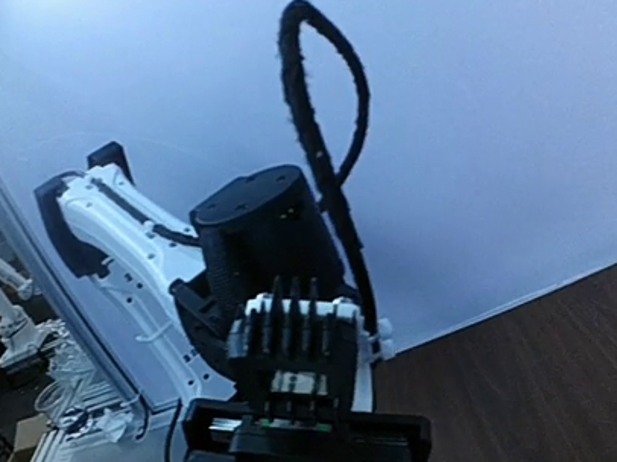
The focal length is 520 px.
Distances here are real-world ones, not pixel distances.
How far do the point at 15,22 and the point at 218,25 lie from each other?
277mm

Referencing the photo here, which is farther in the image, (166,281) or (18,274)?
(18,274)

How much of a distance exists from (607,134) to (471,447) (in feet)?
1.582

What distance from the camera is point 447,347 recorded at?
68.9 centimetres

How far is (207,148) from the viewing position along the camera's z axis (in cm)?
65.2

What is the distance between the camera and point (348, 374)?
142 millimetres

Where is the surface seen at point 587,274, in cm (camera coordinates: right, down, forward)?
(41.5, 5.9, 68.9)

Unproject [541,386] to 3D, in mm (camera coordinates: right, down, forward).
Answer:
(277, 181, 549)

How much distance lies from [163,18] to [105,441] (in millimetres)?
686

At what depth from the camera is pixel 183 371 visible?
1.673 ft

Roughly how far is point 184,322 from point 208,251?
0.091 meters

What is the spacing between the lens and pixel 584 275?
689 mm

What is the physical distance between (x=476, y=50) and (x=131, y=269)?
496 millimetres

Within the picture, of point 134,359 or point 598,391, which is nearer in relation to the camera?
point 598,391

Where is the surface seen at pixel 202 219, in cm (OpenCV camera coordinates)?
(-5.1, -0.6, 24.8)

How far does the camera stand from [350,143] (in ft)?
2.134

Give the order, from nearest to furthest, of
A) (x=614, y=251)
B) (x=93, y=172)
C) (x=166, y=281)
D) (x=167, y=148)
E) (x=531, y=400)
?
(x=166, y=281) → (x=93, y=172) → (x=531, y=400) → (x=167, y=148) → (x=614, y=251)

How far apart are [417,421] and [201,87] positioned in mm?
532

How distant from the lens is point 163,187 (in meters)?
0.669

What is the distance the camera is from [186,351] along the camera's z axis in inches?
20.01

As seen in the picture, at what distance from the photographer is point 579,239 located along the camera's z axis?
2.365 feet

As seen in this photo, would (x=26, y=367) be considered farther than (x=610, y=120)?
Yes

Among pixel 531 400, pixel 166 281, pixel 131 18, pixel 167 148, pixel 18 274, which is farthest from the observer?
pixel 18 274
